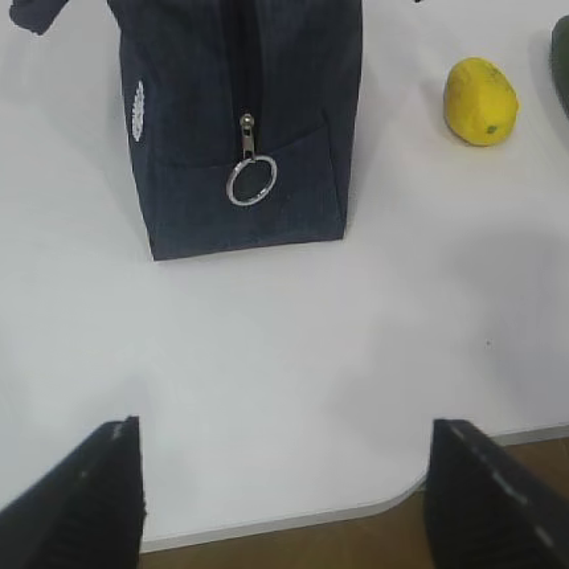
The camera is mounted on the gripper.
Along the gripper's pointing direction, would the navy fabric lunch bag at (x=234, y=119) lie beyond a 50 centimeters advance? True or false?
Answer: False
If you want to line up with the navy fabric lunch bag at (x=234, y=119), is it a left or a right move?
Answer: Left
